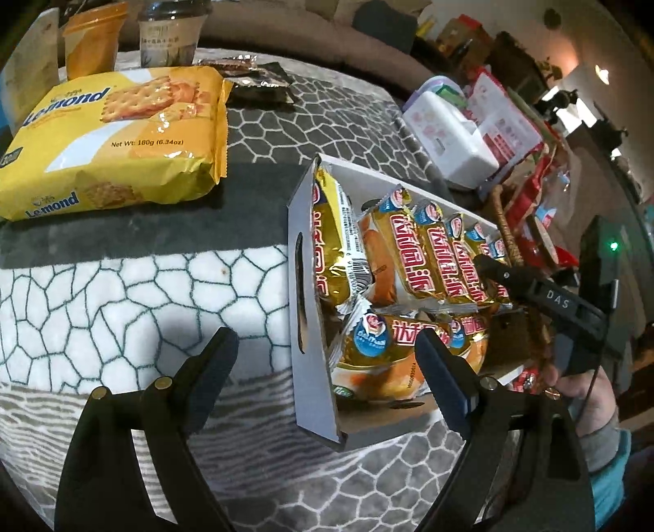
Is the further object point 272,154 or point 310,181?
point 272,154

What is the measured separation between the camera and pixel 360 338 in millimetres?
129

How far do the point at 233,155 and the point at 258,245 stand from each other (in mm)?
101

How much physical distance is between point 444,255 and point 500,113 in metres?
0.37

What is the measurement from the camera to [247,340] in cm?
15.7

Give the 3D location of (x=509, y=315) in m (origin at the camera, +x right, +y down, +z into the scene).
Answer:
(0.218, 0.060, 0.237)

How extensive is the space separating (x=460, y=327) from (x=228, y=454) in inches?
7.62

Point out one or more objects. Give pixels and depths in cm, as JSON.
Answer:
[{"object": "box", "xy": [305, 286], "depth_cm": 14.3}]

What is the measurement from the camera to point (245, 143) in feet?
0.75

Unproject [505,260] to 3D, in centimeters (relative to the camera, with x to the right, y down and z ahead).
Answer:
(21.0, -0.4, 24.0)

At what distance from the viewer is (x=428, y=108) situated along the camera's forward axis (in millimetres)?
344

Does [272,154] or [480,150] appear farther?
[480,150]

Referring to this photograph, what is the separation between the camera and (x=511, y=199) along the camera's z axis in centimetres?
33.7

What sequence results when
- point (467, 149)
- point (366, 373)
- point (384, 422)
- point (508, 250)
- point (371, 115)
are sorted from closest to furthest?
point (384, 422) → point (366, 373) → point (508, 250) → point (467, 149) → point (371, 115)

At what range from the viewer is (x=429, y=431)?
181 mm

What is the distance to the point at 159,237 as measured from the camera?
0.511ft

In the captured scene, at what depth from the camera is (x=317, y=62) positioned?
2.388 feet

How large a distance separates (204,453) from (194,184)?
0.17m
